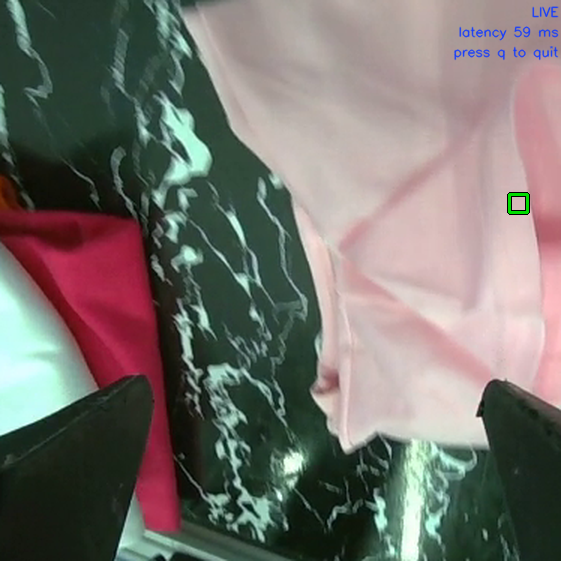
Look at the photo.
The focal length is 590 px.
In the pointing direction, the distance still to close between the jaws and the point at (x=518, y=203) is 7.5 centimetres.
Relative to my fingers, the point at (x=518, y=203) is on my right.
